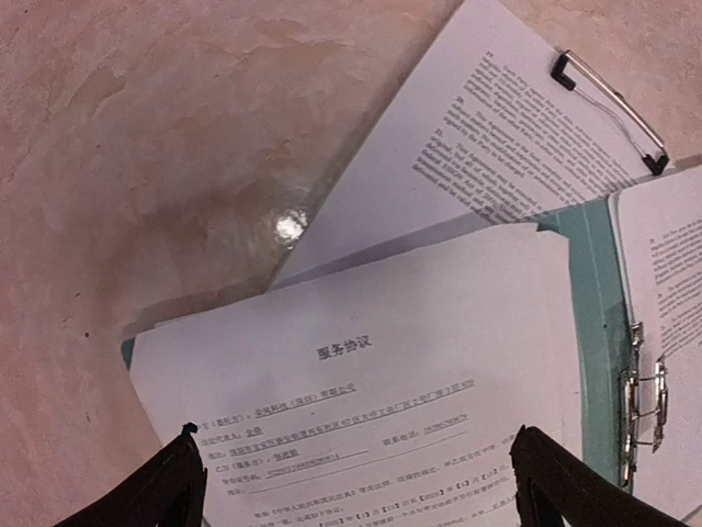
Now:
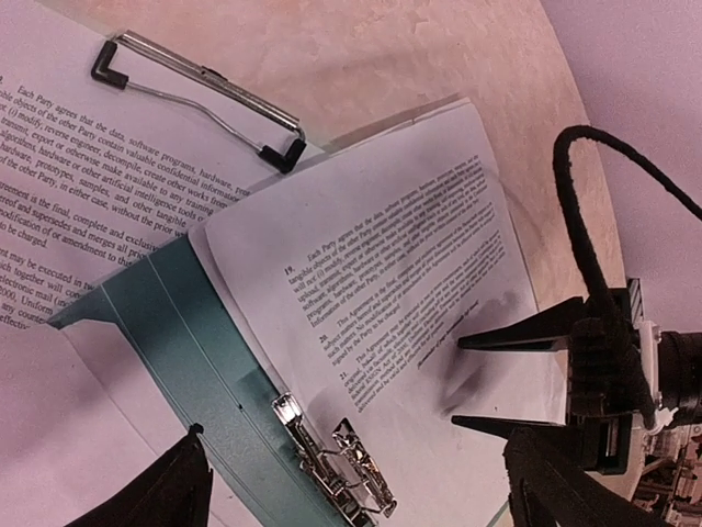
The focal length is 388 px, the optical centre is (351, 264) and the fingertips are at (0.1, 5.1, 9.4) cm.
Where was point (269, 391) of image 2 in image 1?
[622, 322]
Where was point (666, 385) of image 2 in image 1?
out of view
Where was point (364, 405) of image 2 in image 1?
[666, 357]
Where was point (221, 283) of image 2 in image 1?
[618, 237]
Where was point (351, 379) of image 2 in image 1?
[665, 333]
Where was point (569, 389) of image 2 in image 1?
out of view
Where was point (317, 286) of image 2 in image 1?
[664, 257]
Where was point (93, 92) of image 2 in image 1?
[552, 86]
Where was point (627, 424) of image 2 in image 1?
out of view
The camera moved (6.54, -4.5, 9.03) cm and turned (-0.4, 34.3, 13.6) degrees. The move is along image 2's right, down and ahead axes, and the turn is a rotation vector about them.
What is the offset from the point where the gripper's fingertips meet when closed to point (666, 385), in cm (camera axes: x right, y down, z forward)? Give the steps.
In image 1: out of view, so can't triangulate
Estimated depth ≈ 15.4 cm
Right of the camera ≈ 17.0 cm
Down from the camera ≈ 6.6 cm
From the fingertips = (right, down, depth) − fingertips = (17.0, 6.6, 15.4) − (0.1, 5.1, 9.4) = (16.9, 1.5, 6.0) cm
Between the fingers? no
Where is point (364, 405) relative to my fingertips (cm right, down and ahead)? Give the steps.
In image 1: (666, 357)
Lens distortion: significant, but it mostly cancels in the depth
With the camera's turn undone = (666, 357) rotated by (0.4, -34.3, -13.6) degrees = (394, 298)
Shift in y = 298 − 405 = -107 px
Pixels from centre = 298 − 264 = 34 px
Depth = (focal length × move down − pixels from centre × move ahead) ÷ shift = (388 × (-4.5) − 34 × 9.03) ÷ (-107) = (-1746 − 307.02) ÷ (-107) = -2053.02 ÷ (-107) = 19.2 cm
Right of the camera ≈ 0.7 cm
Down from the camera ≈ 7.3 cm
From the fingertips = (right, down, depth) − fingertips = (0.7, 7.3, 19.2) − (0.1, 5.1, 9.4) = (0.6, 2.2, 9.8) cm
Between the fingers? no
